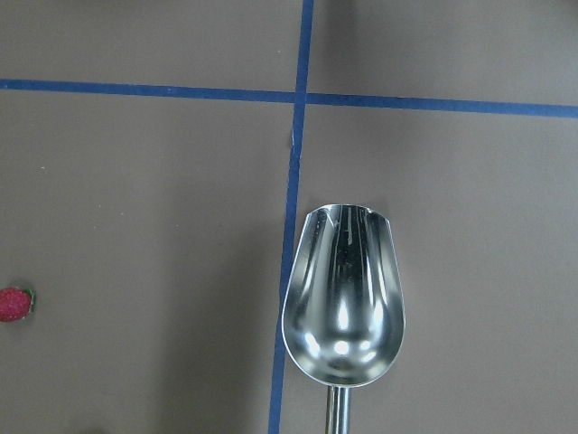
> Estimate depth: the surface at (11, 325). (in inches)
approx. 15.6in
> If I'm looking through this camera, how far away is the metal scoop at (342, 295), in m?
approx. 0.351m
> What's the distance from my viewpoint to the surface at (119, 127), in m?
approx. 0.394m
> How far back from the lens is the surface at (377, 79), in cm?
approx. 37.5cm
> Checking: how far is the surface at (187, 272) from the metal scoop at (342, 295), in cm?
approx. 14.3cm
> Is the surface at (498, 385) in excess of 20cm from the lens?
yep
